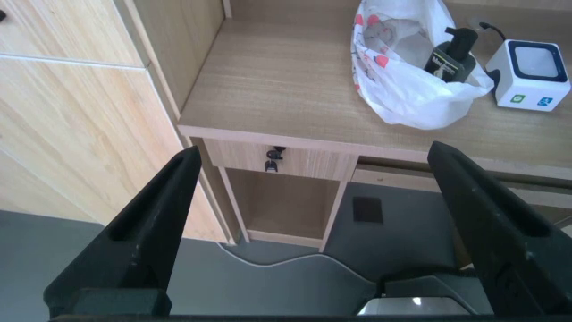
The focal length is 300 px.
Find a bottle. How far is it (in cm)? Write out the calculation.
Pixel: (451, 58)
Edge pixels: (439, 44), (475, 65)
Size in the image = sqrt((475 - 439)**2 + (65 - 44)**2) = 42 px
True size ~ 6.2 cm
Depth = focal length * true size / size in the image = 300 * 6.2 / 42 = 44.3 cm
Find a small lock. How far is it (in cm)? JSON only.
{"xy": [274, 160], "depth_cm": 55.7}
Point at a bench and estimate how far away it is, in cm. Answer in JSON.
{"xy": [267, 89], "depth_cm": 54.1}
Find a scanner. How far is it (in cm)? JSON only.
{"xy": [531, 73], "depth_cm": 49.5}
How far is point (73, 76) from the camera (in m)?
0.432
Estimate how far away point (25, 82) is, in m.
0.457
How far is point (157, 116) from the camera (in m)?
0.484
